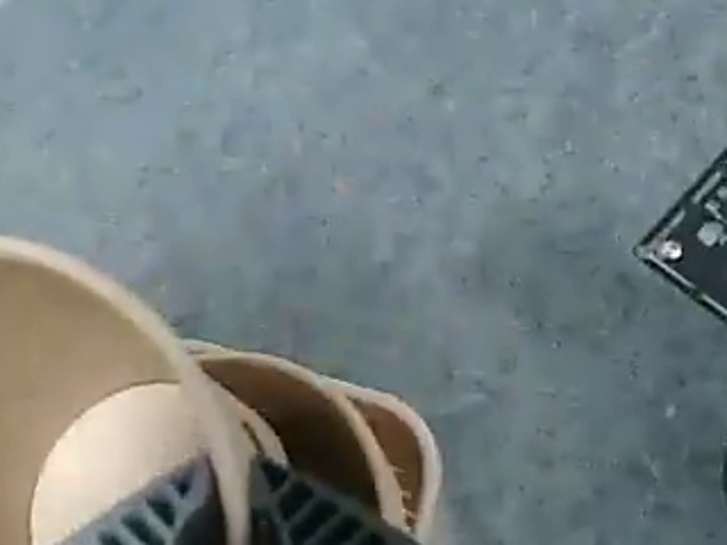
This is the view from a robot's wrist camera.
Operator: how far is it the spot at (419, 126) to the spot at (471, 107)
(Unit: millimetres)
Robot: It comes to 24 millimetres.
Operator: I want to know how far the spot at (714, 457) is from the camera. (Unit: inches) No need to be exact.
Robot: Roughly 15 inches from the viewpoint.
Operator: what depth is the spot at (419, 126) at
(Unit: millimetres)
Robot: Approximately 459 millimetres.
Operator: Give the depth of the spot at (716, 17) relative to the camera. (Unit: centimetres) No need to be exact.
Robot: Around 45 centimetres.
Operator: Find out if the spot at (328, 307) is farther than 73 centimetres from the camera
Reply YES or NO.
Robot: NO
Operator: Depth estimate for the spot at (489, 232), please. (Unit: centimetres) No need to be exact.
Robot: I'd say 43 centimetres.
